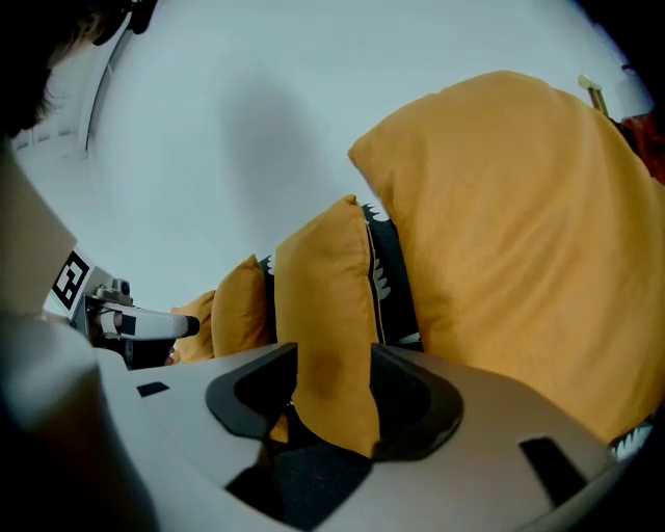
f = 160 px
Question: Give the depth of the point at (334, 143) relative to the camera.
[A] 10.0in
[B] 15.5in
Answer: A

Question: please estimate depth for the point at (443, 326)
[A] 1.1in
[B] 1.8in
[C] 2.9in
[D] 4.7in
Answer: D

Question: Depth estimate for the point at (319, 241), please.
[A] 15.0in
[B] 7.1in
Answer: B

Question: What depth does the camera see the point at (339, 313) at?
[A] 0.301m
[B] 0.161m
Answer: B

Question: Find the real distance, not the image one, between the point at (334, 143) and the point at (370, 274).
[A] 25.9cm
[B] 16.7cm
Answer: A

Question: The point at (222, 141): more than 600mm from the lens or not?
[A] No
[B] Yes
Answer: A

